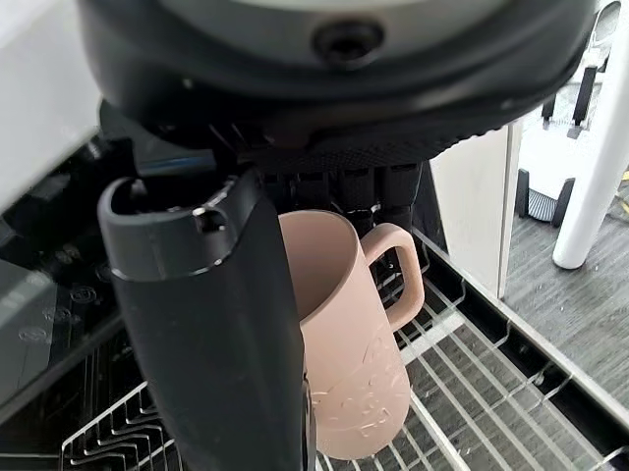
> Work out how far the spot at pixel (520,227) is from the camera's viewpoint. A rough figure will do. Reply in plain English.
Roughly 30 inches from the viewpoint.
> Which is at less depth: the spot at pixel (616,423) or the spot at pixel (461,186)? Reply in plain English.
The spot at pixel (616,423) is nearer the lens.
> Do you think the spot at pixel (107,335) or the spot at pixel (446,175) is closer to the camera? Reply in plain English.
Pretty sure it's the spot at pixel (107,335).
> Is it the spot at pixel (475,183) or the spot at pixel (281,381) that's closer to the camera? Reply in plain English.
The spot at pixel (281,381).
